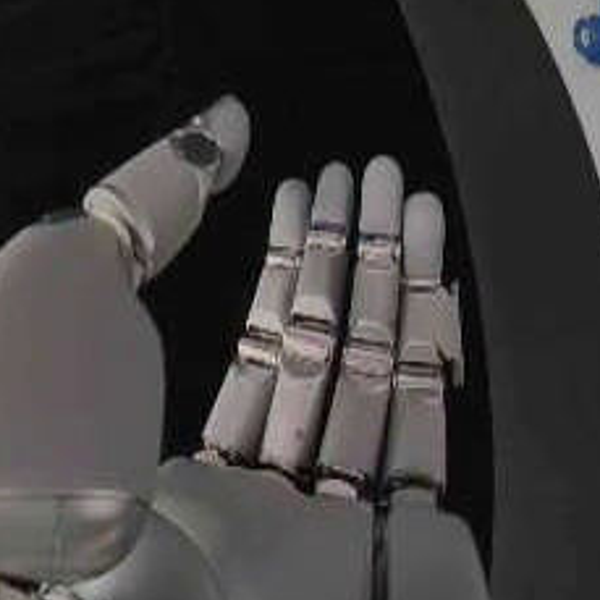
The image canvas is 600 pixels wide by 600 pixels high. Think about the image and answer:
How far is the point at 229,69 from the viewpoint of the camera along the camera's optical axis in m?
0.643

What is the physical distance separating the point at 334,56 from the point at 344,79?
0.169 feet

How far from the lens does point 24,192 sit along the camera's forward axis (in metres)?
0.586

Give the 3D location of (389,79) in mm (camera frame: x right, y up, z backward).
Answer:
(186, 324, -640)

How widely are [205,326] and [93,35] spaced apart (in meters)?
0.650

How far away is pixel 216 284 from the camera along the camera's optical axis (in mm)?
563

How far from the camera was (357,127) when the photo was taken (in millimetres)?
621

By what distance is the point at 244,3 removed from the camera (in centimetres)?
67.6

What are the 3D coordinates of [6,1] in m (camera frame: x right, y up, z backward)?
(-0.869, 0.770, -0.695)

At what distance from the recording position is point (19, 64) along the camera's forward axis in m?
0.648

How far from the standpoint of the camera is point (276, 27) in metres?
0.664

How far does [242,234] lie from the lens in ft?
1.900

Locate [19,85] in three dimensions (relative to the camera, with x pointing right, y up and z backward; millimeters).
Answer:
(-678, 439, -636)

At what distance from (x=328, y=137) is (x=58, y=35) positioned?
720 mm

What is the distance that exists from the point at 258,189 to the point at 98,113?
1.246 feet

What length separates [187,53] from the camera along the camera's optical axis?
2.132 ft

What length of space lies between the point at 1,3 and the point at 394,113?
1194 mm

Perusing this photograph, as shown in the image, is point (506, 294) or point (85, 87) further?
point (85, 87)

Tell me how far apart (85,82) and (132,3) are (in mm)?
210

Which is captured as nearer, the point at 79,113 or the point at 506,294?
the point at 506,294
